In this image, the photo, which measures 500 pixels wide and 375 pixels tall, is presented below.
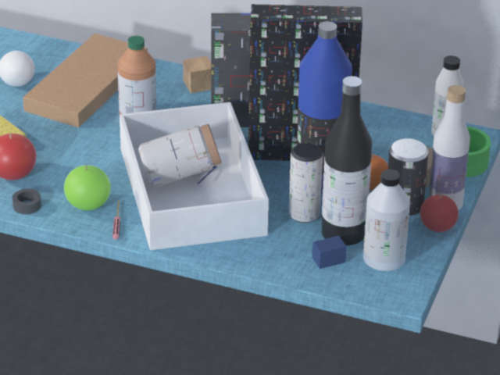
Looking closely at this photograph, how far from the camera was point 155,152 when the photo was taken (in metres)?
3.05

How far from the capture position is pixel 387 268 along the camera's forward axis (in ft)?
9.61

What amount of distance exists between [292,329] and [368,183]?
0.91 meters

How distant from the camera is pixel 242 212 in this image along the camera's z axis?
9.724 feet

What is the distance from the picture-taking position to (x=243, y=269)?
9.610ft

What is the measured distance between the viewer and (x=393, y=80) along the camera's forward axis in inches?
137.12

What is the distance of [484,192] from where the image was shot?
3.56 m

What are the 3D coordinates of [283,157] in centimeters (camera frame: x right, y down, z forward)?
(5.9, -5.3, 317.6)

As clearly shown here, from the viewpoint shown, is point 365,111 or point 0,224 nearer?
point 0,224

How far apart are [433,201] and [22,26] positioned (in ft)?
3.71

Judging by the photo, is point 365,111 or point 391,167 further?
point 365,111

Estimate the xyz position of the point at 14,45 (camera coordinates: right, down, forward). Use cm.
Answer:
(-45.9, -27.7, 348.4)

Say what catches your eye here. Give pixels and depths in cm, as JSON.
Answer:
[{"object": "screwdriver", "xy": [116, 224], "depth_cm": 300.4}, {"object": "can", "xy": [305, 182], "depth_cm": 297.9}]

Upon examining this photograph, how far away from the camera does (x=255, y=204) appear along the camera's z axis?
2.96 meters

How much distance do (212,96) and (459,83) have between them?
17.50 inches

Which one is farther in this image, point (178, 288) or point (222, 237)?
point (178, 288)

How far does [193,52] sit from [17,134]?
2.007 ft

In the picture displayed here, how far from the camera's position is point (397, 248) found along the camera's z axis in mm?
2909
